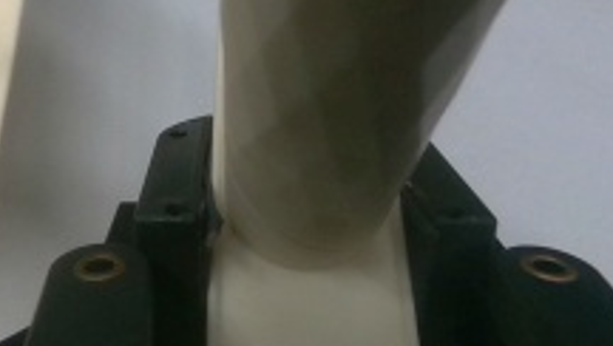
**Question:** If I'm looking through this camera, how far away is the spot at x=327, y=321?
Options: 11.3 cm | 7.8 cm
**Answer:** 7.8 cm

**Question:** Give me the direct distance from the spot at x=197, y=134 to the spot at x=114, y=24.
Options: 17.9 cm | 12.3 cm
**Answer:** 17.9 cm

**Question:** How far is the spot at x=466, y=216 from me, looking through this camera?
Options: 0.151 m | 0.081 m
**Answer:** 0.081 m

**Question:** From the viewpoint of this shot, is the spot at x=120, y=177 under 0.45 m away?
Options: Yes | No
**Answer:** Yes

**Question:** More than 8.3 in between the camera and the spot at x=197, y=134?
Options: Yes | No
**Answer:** No

